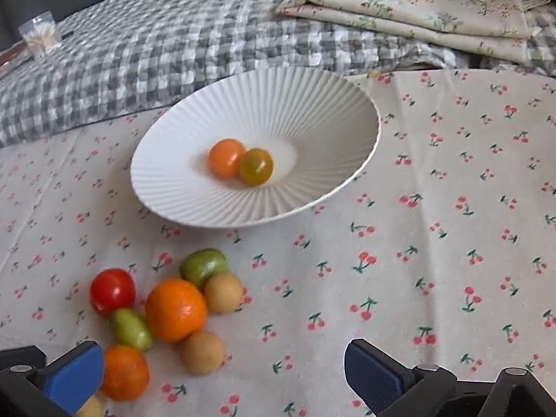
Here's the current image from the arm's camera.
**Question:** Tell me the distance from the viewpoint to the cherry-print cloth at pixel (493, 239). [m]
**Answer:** Roughly 0.238 m

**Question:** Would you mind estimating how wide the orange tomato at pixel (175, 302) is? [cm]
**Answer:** Roughly 4.1 cm

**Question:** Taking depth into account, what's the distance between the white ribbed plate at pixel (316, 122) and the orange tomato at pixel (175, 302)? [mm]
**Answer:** Roughly 209 mm

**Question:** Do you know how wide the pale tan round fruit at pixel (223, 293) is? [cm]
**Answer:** Roughly 2.6 cm

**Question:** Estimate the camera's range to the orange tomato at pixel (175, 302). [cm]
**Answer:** Roughly 25.1 cm

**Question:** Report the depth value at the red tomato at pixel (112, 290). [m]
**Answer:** Roughly 0.281 m

